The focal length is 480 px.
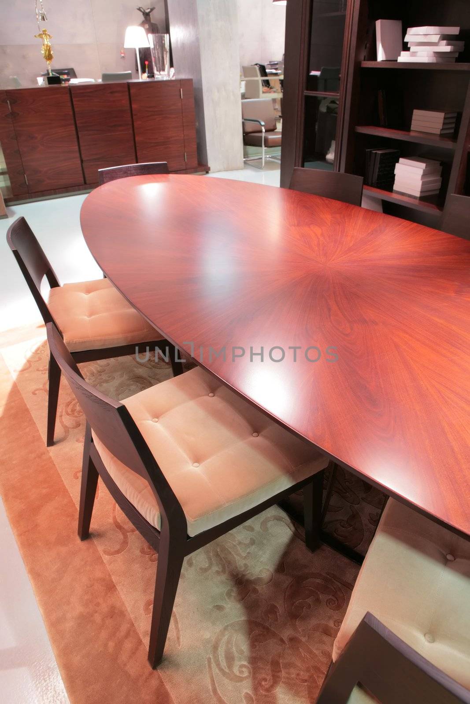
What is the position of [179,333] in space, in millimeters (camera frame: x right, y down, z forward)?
(-133, -44, 1157)

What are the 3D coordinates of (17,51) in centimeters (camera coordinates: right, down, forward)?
(-321, -444, 711)

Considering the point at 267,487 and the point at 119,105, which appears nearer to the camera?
the point at 267,487

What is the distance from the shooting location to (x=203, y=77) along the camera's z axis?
5508 mm

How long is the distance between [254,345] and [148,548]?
79 centimetres

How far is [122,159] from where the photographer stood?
5.45 metres

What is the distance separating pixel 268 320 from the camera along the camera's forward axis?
1.19 metres

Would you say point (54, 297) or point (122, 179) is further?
point (122, 179)

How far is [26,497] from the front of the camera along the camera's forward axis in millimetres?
1665

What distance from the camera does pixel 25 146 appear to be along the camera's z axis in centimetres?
487

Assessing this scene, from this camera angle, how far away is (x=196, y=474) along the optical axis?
1.09 metres

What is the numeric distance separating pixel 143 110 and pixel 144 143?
33 centimetres

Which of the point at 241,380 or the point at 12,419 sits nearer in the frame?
the point at 241,380

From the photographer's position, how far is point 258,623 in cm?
126

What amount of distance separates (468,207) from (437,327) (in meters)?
0.90

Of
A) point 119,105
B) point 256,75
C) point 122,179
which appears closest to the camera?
point 122,179

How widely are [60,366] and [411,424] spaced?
67 centimetres

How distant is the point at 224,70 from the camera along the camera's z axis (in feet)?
18.3

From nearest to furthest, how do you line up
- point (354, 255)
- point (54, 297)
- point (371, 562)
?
1. point (371, 562)
2. point (354, 255)
3. point (54, 297)

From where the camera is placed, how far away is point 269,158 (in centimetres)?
679

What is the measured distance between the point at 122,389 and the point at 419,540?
1537mm

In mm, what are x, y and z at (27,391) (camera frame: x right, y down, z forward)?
(-948, 182, 2203)

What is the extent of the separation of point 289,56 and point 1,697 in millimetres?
3800
